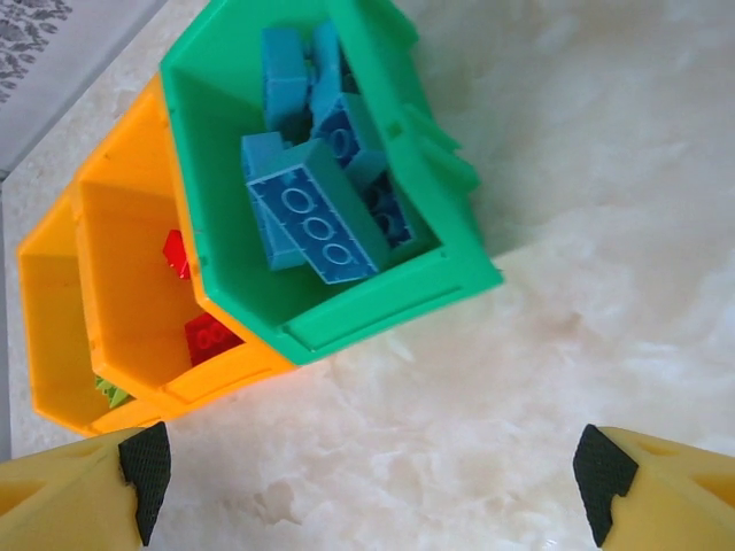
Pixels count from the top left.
Prompt: please estimate depth for point (x=161, y=471)
Answer in mm.
Response: 93

Prompt: how far away is point (x=726, y=355) from the camera in this shot
Answer in mm.
Response: 162

Prompt: In this picture, how far from the camera is point (x=535, y=524), in mm?
Response: 199

Prompt: what's the real distance point (x=535, y=524) to point (x=82, y=25)
Answer in mm.
Response: 576

Prompt: Guess how far point (x=91, y=297) is from the lens. Answer in mm.
Response: 288

Prompt: which one is more distant point (x=582, y=380) or point (x=82, y=25)
Response: point (x=82, y=25)

Prompt: Based on this photo, what's the distance between point (x=582, y=380) and point (x=726, y=355), in mm?
Response: 50

Prompt: Q: distance between point (x=91, y=297) and point (x=601, y=214), in mm?
Response: 296

